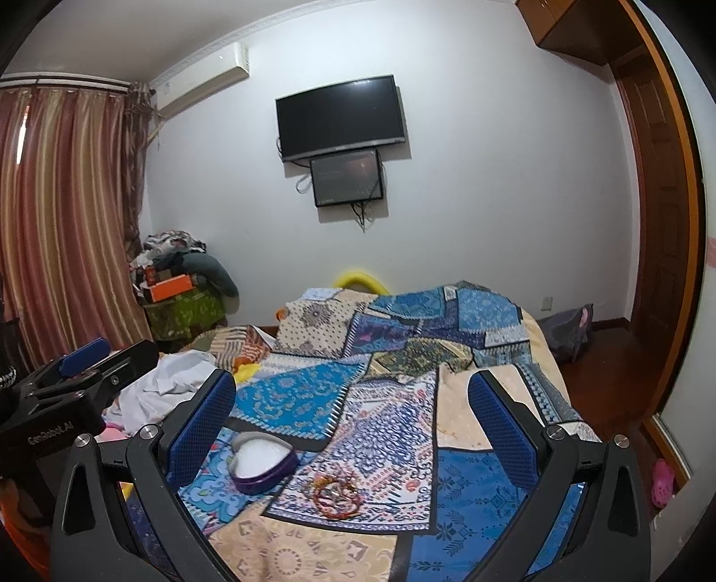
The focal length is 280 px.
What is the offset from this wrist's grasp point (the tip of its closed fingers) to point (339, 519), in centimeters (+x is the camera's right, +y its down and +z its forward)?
(-1.0, 18.5, 7.9)

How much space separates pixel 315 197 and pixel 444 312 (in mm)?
1029

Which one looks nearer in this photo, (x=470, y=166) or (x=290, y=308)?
(x=290, y=308)

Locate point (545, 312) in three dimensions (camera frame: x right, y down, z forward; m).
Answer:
(1.315, 0.107, 1.503)

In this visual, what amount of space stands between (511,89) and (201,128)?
2.14 metres

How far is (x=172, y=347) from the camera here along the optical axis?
162.5 cm

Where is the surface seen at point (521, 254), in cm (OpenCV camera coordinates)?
(104.9, -25.4, 143.4)

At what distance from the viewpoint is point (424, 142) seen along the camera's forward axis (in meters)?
1.36

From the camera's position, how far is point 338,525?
0.20 m

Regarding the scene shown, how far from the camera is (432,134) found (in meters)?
1.33

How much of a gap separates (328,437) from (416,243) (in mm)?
1348

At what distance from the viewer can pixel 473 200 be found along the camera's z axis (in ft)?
4.61

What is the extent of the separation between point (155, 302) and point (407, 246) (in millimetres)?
1634

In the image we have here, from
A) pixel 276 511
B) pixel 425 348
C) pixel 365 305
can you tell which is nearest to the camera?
pixel 276 511

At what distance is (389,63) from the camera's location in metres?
1.22

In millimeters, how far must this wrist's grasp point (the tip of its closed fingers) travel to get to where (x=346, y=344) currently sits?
665

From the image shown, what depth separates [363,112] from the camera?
1304mm

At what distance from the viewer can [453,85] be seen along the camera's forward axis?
1.19m

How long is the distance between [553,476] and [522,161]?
1.77 meters

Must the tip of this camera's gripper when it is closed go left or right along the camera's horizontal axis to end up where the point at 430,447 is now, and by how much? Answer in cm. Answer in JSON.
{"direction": "right", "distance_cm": 10.0}

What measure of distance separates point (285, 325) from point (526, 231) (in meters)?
1.45

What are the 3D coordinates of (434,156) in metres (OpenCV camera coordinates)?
(0.488, -0.789, 1.371)

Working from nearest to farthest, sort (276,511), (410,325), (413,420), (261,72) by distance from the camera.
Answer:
(276,511), (413,420), (410,325), (261,72)

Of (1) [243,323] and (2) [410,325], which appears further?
(1) [243,323]

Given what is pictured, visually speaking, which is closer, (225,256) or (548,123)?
(548,123)

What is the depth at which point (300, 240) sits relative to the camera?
1.69 m

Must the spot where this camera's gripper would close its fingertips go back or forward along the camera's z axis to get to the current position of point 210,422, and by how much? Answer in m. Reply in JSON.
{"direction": "back", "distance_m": 0.043}
